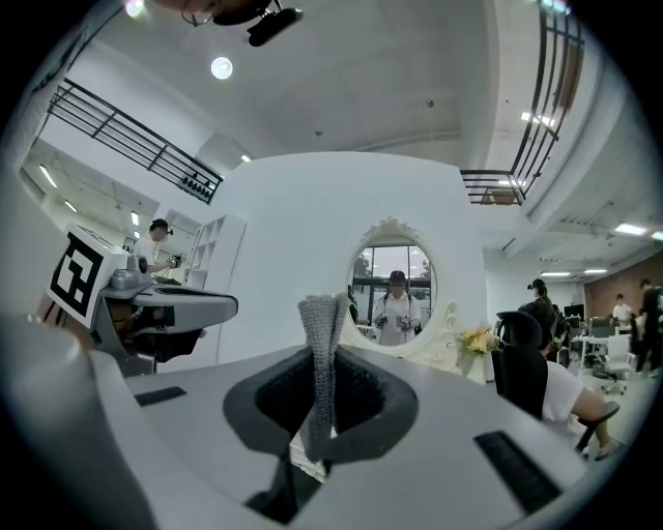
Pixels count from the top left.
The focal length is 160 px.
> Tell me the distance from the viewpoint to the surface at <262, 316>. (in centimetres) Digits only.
106
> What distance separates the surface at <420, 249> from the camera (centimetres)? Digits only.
74
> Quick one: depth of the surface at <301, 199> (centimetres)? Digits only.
129
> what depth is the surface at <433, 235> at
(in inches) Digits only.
28
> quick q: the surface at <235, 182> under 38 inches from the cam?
no
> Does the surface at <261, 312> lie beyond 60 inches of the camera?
no
